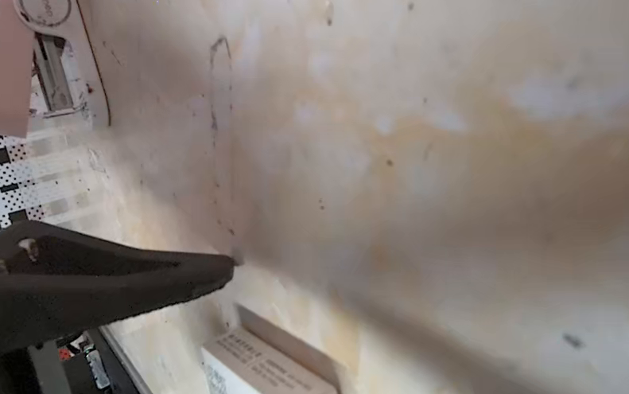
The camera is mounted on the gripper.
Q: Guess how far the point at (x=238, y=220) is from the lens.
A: 15.5 cm
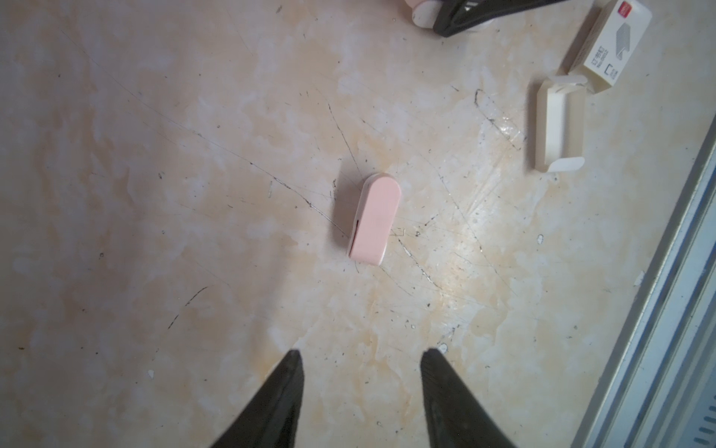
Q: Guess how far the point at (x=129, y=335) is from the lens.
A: 21.0 cm
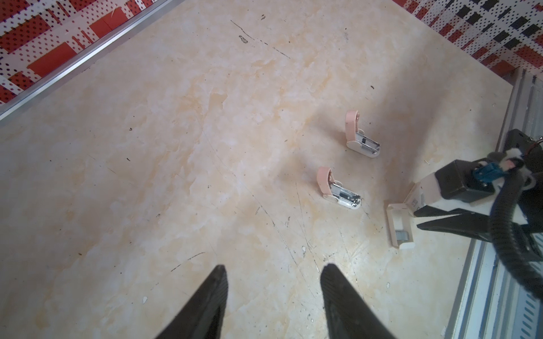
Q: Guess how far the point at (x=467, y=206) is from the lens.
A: 19.4 cm
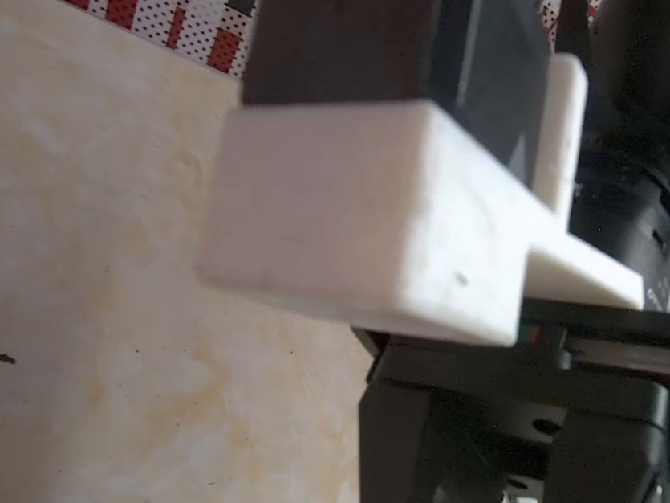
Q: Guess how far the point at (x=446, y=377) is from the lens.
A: 12.5 cm
